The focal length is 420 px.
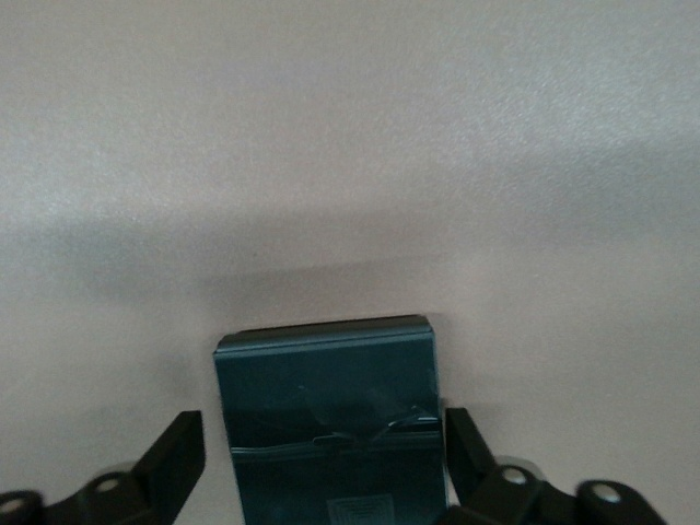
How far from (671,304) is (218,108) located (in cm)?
16.5

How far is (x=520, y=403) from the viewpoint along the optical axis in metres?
0.150

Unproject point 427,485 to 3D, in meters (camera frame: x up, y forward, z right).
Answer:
(-0.073, 0.139, 0.025)

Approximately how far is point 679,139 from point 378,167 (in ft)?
0.315

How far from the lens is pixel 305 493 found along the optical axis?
14.1 cm

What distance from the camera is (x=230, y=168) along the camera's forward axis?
5.52 inches

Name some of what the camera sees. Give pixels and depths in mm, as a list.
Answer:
- phone (328, 421): 136 mm

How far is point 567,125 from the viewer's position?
5.27 inches

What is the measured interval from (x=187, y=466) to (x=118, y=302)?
2.42 inches

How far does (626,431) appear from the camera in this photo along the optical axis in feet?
0.493

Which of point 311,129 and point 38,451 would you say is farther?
point 38,451

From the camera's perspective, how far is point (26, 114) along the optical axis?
0.139 meters

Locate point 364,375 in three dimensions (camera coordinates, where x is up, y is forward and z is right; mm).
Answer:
(-35, 134, 4)

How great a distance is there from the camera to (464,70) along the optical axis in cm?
13.2

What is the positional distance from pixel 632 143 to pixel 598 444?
0.345ft

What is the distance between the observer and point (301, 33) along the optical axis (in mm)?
132

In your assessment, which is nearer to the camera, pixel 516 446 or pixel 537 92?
pixel 537 92

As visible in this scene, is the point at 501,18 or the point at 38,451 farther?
the point at 38,451
